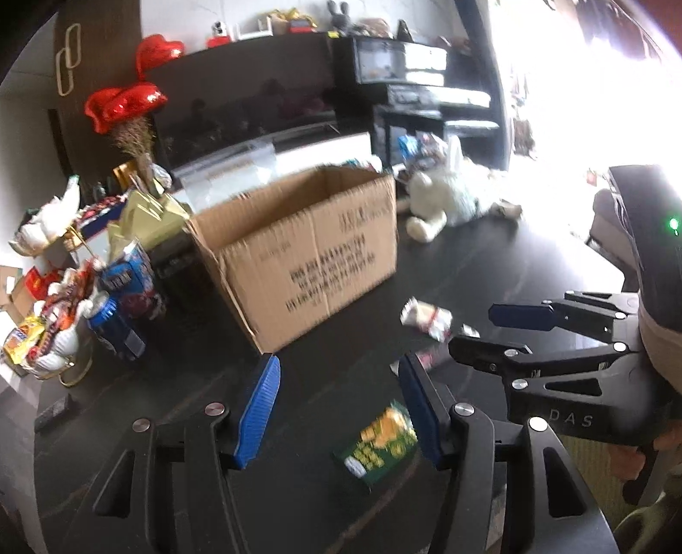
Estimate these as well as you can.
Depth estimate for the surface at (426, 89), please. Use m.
roughly 1.358 m
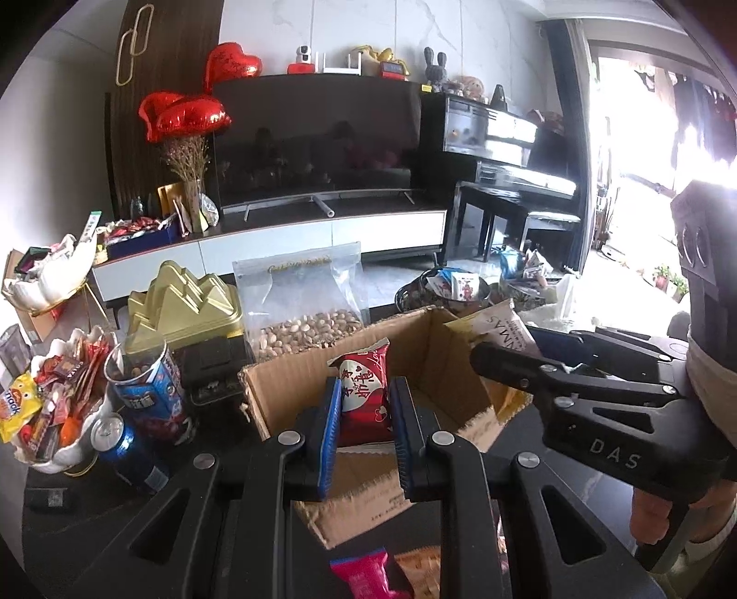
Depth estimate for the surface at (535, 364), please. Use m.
roughly 0.110 m
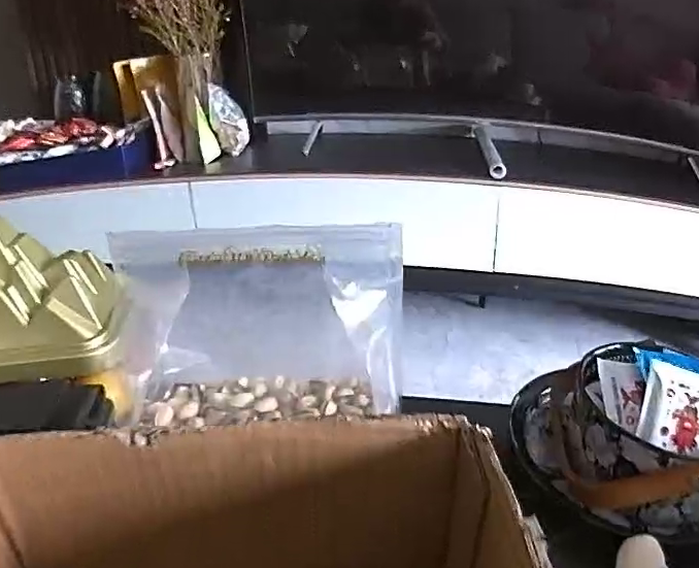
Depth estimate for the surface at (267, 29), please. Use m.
roughly 1.460 m
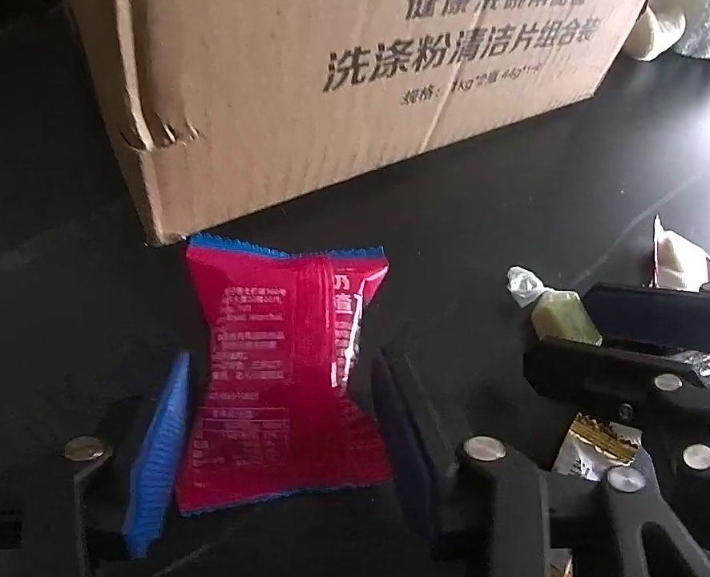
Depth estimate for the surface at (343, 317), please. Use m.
roughly 0.121 m
